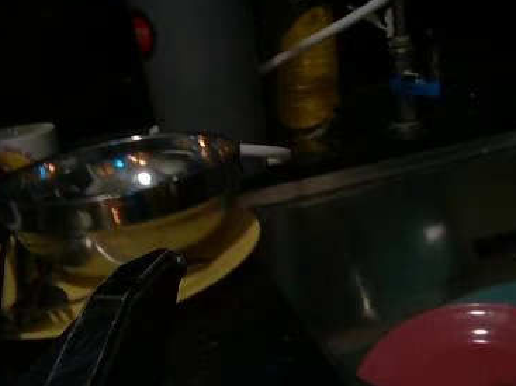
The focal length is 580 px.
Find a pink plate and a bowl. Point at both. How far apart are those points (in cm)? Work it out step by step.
Pink plate: pixel (461, 354), depth ≈ 48.8 cm
Bowl: pixel (96, 207), depth ≈ 33.8 cm
Offset in the image plane ≈ 28.3 cm
Depth offset = 48.8 - 33.8 = 15.0 cm
Total distance = √(offset in the image plane² + depth offset²) = √(28.3² + 15.0²) = 32.0 cm
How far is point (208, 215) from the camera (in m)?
0.382
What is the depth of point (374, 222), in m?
0.629
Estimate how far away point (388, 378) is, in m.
0.474
